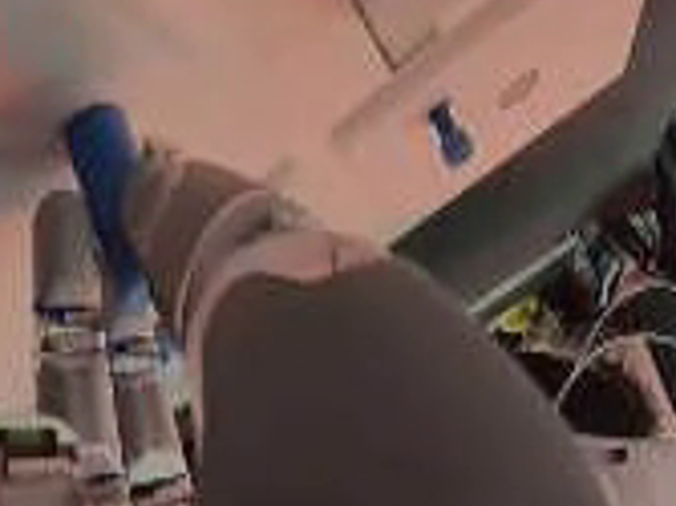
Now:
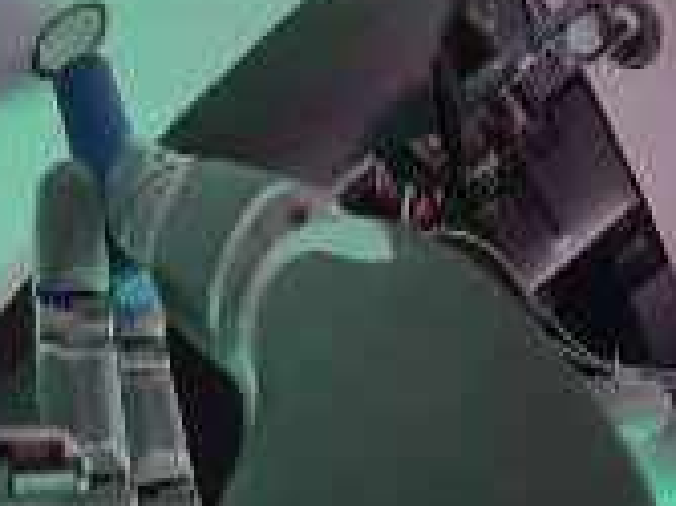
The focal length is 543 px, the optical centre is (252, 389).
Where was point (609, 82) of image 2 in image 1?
out of view
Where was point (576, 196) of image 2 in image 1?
out of view
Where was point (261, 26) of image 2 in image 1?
[577, 104]
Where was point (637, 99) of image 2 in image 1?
out of view
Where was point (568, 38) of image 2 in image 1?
out of view
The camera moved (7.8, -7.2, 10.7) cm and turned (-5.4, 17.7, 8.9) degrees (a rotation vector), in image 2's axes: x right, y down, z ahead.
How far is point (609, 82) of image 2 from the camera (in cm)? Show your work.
Same point in image 1: out of view, so can't triangulate
Depth ≈ 211.2 cm
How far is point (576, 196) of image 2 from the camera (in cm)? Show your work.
Same point in image 1: out of view, so can't triangulate
Depth ≈ 123.7 cm
